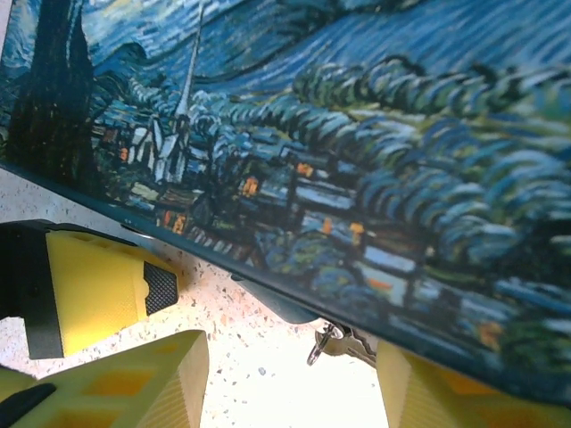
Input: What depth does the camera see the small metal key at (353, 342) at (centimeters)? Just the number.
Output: 12.1
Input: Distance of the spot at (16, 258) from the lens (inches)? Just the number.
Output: 6.1
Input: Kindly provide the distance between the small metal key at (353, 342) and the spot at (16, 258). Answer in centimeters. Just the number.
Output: 14.9
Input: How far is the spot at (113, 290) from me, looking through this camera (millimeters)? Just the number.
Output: 153
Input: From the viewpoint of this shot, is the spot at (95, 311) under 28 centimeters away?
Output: Yes.
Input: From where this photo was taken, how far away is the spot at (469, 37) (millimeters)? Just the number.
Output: 41
